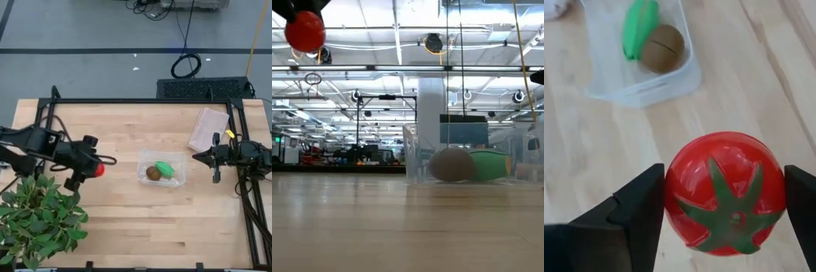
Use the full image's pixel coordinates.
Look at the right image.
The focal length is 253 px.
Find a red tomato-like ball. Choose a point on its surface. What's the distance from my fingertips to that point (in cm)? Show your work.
Where the fingertips would meet: pixel (730, 179), depth: about 11.0 cm
Red tomato-like ball: pixel (724, 192), depth: about 9.2 cm
Forward = object depth - fingertip depth = 9.2 - 11.0 = -1.8 cm
Right of the fingertips: about -0.4 cm
Down from the fingertips: about 0.2 cm
Straight-line distance = sqrt(forward^2 + right^2 + down^2) = sqrt((-1.8)^2 + (-0.4)^2 + 0.2^2) = 1.9 cm
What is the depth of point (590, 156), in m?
0.373
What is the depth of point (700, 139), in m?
0.105
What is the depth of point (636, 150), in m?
0.359
